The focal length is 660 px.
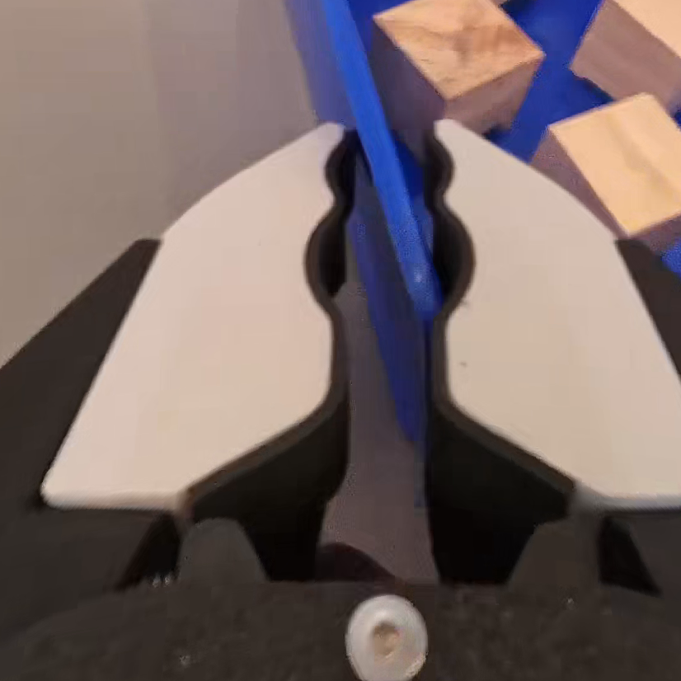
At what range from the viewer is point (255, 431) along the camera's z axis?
7.4 cm

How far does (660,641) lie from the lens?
0.178ft

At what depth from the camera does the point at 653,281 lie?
0.084 m

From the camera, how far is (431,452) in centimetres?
8.1

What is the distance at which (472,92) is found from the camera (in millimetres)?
183

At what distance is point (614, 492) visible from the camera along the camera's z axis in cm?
6.6

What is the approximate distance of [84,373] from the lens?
0.081 m

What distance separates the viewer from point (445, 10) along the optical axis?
0.624ft
